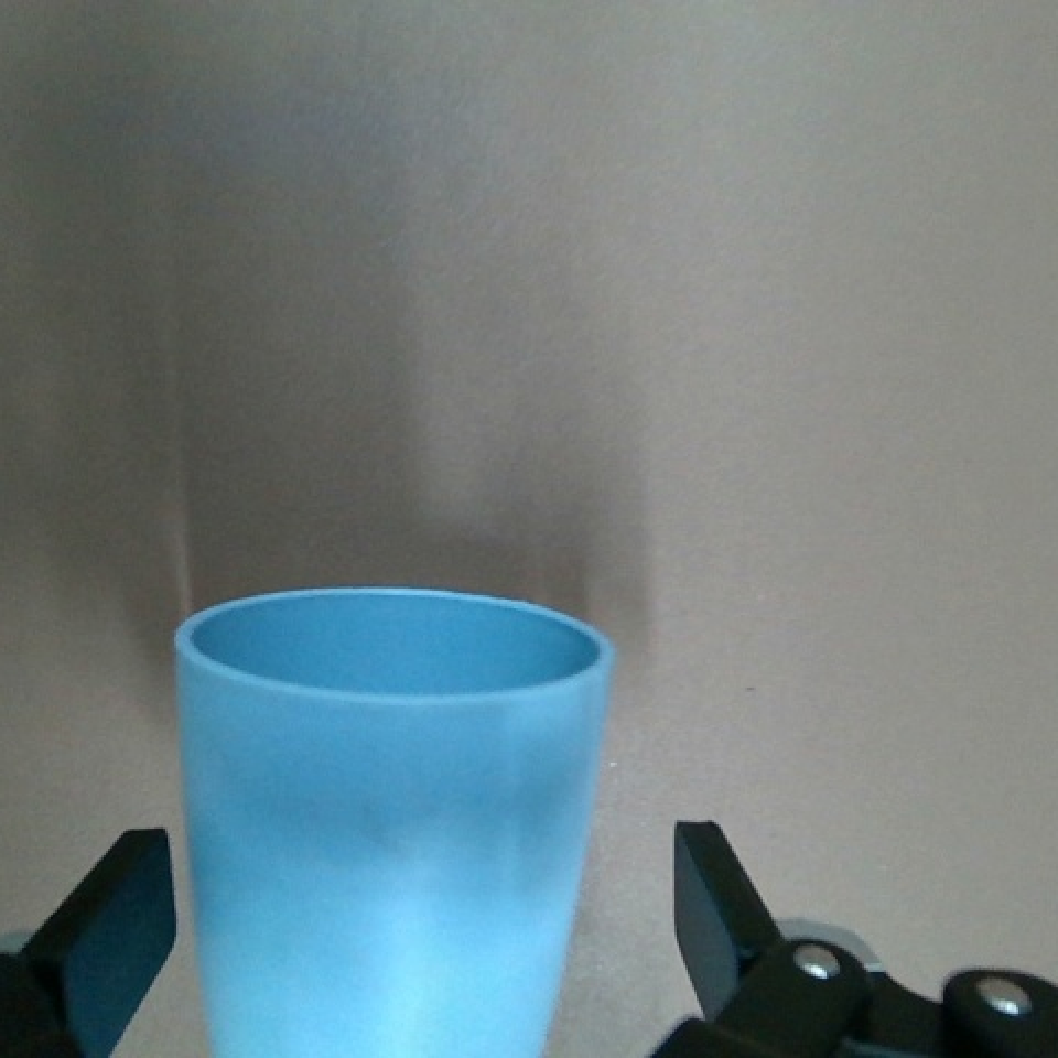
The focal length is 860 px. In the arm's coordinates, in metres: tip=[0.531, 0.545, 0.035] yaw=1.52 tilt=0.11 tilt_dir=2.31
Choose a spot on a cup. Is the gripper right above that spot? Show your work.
Cup: pixel (391, 838)
Where the gripper would land: (425, 842)
Gap right in the image ~ -0.005 m
Gap up in the image ~ 0.017 m
Image right, in the arm's axes = (cos(yaw), sin(yaw)) = (cos(1.52), sin(1.52)) = (0.051, 0.999)
Image up, in the arm's axes = (-sin(yaw), cos(yaw)) = (-0.999, 0.051)
Move = gap right * image right + gap up * image up = -0.005 * (0.051, 0.999) + 0.017 * (-0.999, 0.051) = (-0.017, -0.004) m
New position = tip + move = (0.531, 0.545) + (-0.017, -0.004) = (0.514, 0.541) m
Distance to move = sqrt((-0.017)**2 + (-0.004)**2) = 0.017 m
Lined up (within 0.02 m)? 0.017 < 0.02, so yes
